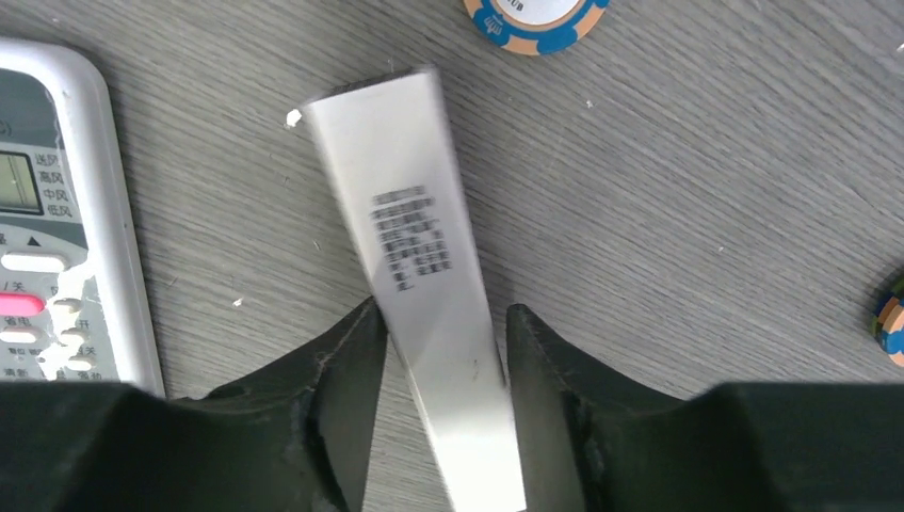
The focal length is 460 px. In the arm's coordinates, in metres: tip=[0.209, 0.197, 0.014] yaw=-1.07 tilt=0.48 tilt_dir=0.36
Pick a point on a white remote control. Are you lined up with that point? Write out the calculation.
White remote control: pixel (77, 335)
Spot straight below the gripper: (445, 309)
Offset right in the picture: about -0.102 m
Offset up in the picture: about 0.005 m, ignoring height (the point only appears below the landing spot because of the viewpoint)
Picture right, in the arm's axes = (cos(yaw), sin(yaw)) = (cos(-1.07), sin(-1.07)) = (0.480, -0.877)
Picture up, in the arm's axes = (-sin(yaw), cos(yaw)) = (0.877, 0.480)
Move = offset right * picture right + offset up * picture up = -0.102 * (0.480, -0.877) + 0.005 * (0.877, 0.480) = (-0.045, 0.092) m
Target = tip + move = (0.209, 0.197) + (-0.045, 0.092) = (0.164, 0.289) m
Length of the move = sqrt((-0.045)^2 + 0.092^2) = 0.102 m
Lined up (within 0.02 m)? 0.102 >= 0.02, so no
